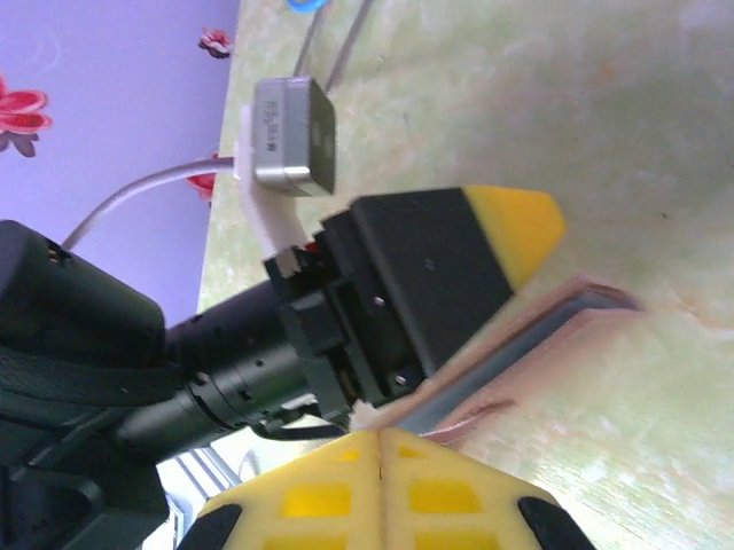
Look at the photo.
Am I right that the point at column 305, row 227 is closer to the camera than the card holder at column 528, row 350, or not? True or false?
false
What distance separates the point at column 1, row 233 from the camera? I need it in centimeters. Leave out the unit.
13.7
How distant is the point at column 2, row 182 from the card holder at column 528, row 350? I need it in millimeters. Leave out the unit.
549
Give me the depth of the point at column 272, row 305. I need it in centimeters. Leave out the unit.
17.3
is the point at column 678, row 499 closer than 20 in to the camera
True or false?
true
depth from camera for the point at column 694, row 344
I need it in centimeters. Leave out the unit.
18.8
